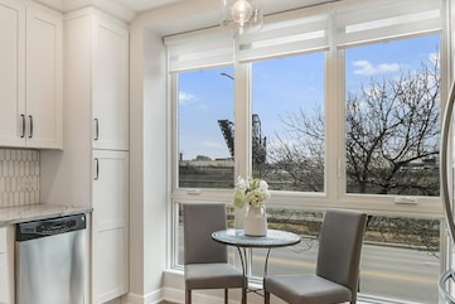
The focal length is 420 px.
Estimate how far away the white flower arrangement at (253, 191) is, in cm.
295.9
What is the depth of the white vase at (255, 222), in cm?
294.9
